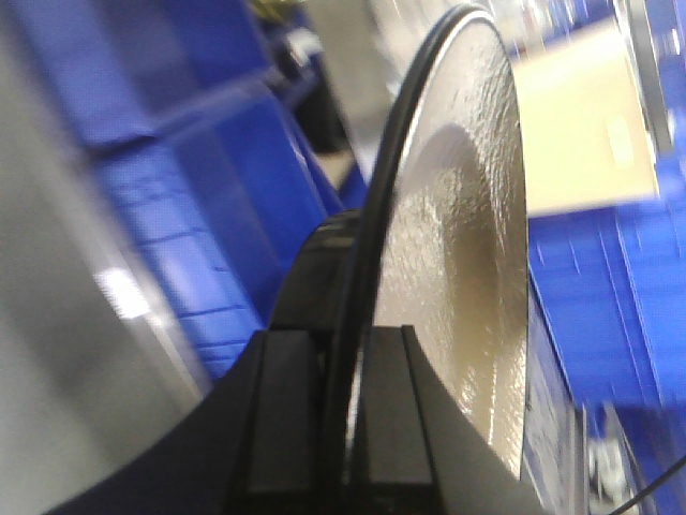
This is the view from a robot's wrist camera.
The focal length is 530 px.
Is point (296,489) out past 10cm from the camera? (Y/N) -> N.
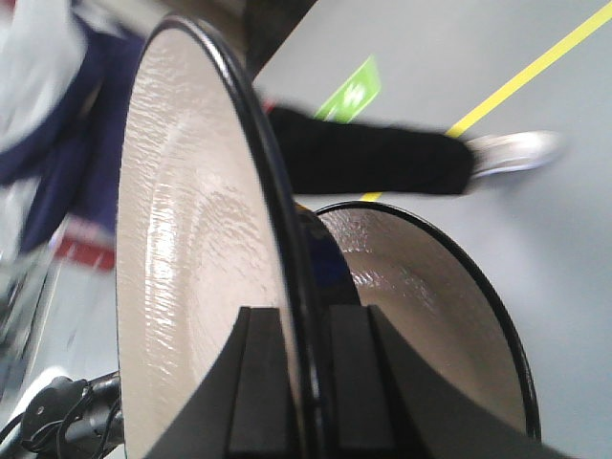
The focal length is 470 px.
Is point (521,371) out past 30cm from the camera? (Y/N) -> N.
